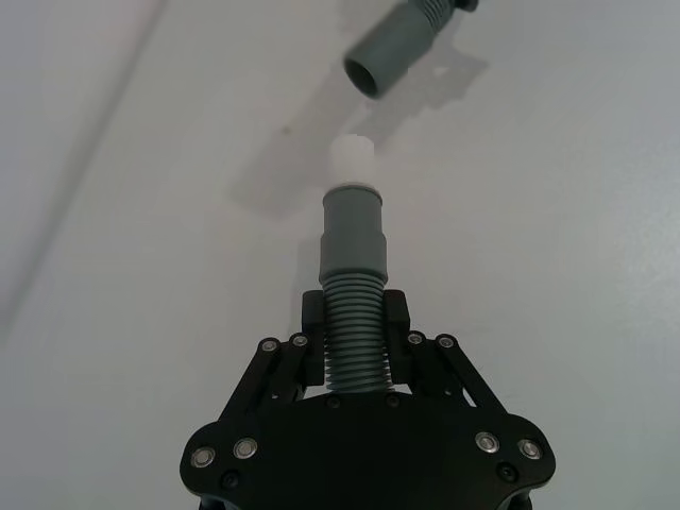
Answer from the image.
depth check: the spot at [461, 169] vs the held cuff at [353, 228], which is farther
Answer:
The spot at [461, 169] is further.
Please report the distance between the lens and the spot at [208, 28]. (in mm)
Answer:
It's 280 mm away.
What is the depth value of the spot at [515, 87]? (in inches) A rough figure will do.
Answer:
It's 9 in away.
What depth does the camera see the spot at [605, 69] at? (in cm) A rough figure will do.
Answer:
24 cm or so.
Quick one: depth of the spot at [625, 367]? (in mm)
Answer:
The spot at [625, 367] sits about 171 mm away.
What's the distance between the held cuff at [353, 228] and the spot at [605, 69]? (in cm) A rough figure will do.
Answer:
About 20 cm, straight-line.
